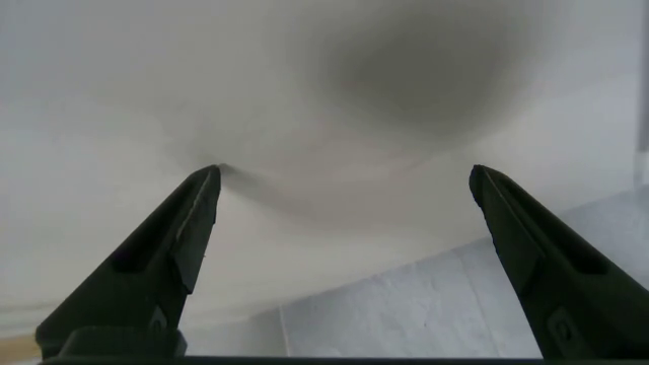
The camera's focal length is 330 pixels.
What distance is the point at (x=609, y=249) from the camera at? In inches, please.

About 19.5 inches.

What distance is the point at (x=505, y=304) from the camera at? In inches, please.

About 23.1 inches.

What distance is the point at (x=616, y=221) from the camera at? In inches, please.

About 19.6 inches.

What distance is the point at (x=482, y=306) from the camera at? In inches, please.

About 24.2 inches.

